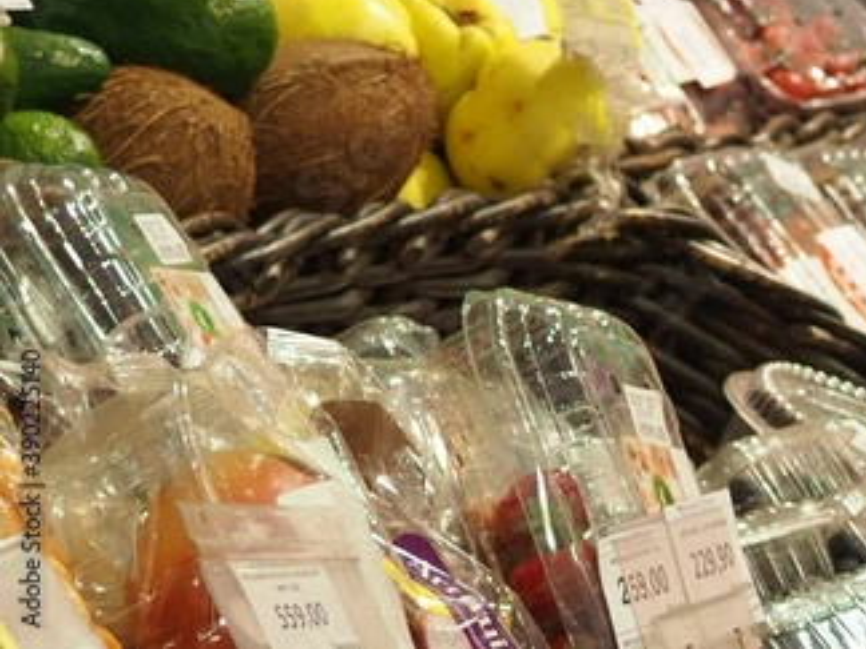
Looking at the brown coconut near <338, 126>, how wide is it?
Answer: 0.11 meters
What's the range from the camera to the brown coconut near <338, 126>?
Answer: 1.80 meters
